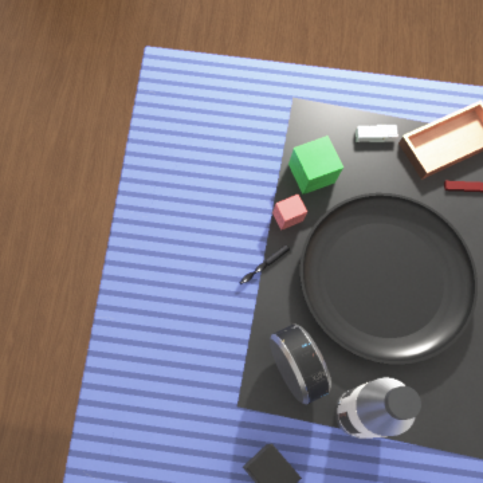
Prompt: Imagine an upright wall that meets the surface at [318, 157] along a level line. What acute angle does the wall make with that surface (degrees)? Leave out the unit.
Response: 90

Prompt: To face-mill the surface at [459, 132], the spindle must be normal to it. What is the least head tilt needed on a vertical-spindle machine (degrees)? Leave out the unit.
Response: 0

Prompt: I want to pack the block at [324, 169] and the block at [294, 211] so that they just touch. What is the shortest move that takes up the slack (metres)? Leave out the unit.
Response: 0.018

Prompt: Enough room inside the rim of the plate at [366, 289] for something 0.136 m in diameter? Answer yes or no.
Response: yes

